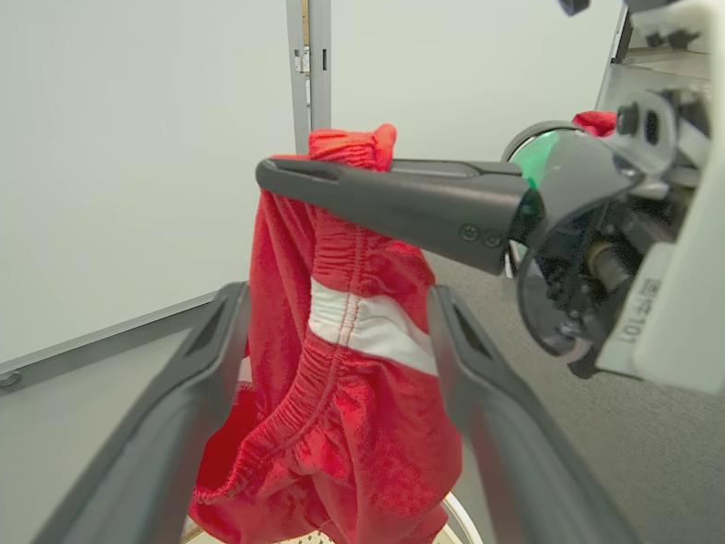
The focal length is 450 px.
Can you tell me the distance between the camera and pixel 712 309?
0.086 meters

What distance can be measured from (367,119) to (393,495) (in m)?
0.849

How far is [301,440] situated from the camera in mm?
163

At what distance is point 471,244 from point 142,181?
2.317 ft

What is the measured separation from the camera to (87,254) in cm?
69.2

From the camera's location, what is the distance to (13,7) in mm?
506

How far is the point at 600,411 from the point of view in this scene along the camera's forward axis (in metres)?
0.459

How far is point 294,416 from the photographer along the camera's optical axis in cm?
16.0

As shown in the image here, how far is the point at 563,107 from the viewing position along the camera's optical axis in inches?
51.19

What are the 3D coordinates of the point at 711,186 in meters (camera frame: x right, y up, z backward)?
(0.060, 0.015, -0.079)

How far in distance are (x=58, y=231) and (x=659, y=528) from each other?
85.0cm

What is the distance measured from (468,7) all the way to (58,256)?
918 mm

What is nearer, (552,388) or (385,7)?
(552,388)

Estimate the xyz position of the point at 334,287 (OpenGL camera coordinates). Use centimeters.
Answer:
(-0.9, -0.5, -14.4)

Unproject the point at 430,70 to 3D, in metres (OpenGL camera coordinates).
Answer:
(0.146, 0.426, -0.954)

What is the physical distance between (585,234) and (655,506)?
0.463m

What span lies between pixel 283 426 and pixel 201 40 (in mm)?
683

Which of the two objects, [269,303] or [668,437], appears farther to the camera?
[668,437]

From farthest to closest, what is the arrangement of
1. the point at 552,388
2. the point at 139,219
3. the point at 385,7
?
the point at 385,7, the point at 139,219, the point at 552,388

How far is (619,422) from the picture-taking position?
44.6 centimetres

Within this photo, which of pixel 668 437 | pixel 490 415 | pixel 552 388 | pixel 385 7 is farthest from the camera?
pixel 385 7

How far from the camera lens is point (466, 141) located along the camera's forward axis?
3.686 ft

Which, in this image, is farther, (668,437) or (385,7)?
(385,7)
